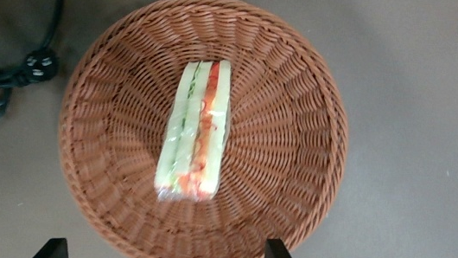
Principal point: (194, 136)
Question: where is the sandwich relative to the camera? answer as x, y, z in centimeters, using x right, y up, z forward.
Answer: (0.1, 0.6, 29.4)

